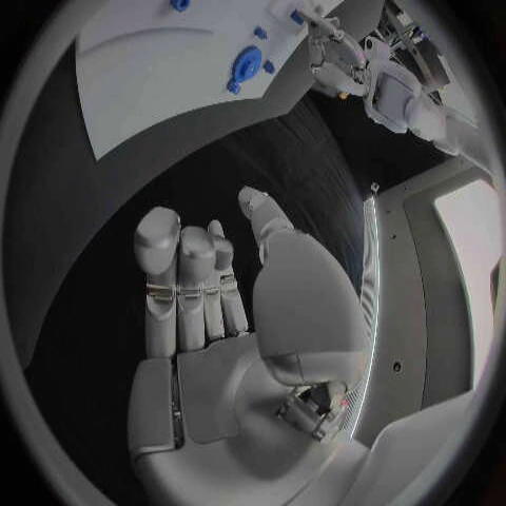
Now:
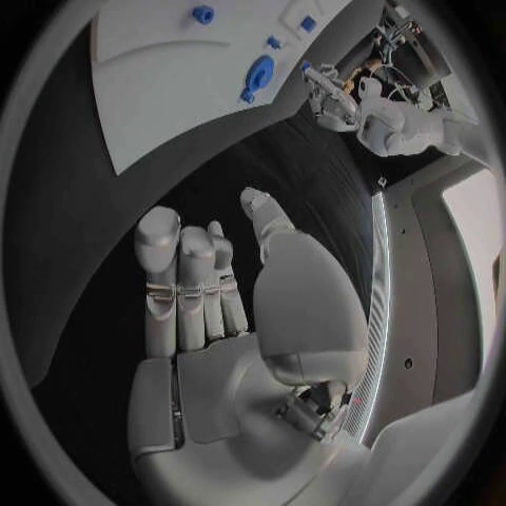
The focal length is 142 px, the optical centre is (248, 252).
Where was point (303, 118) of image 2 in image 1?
[295, 118]
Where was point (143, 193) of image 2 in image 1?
[125, 181]
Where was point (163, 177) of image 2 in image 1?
[146, 166]
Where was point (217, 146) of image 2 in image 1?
[203, 137]
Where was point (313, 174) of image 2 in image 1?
[305, 175]
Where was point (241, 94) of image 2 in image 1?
[227, 84]
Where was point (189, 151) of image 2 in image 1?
[172, 140]
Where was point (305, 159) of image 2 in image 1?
[297, 160]
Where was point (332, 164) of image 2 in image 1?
[325, 167]
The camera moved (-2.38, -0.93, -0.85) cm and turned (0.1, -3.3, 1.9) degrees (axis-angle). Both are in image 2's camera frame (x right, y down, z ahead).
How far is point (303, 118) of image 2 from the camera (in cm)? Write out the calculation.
In image 1: (295, 118)
Lens distortion: too large to triangulate
Depth ≈ 135.5 cm
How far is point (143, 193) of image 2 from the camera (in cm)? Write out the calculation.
In image 1: (125, 181)
Lens distortion: too large to triangulate
Depth ≈ 20.2 cm
